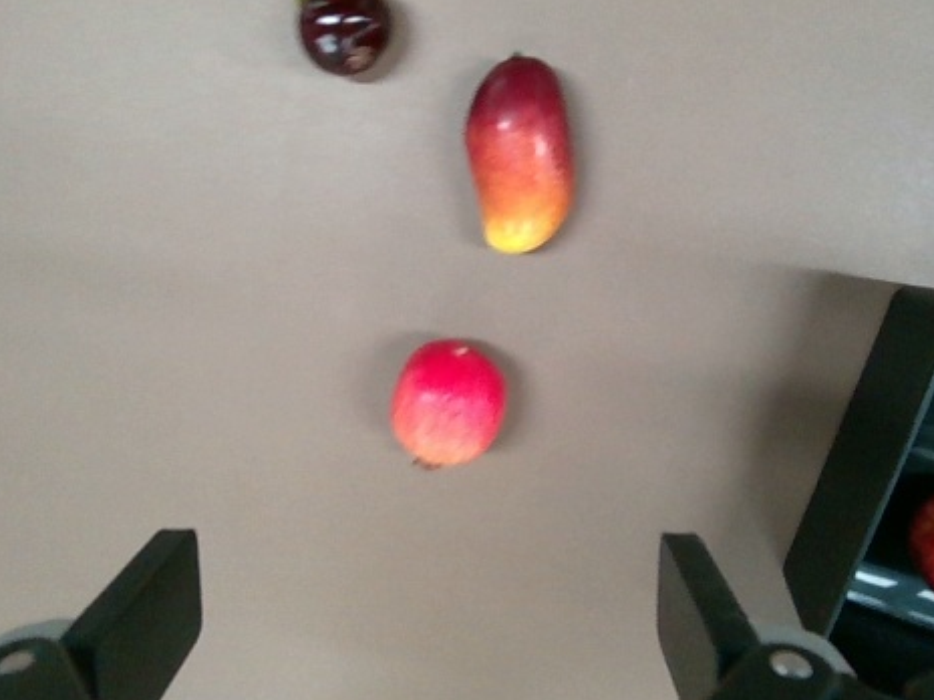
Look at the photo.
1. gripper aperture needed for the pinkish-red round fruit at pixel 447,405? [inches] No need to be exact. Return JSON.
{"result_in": 3}
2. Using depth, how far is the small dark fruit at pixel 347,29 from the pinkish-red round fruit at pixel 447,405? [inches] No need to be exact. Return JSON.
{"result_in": 10}
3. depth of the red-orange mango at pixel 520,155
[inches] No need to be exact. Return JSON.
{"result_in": 19}
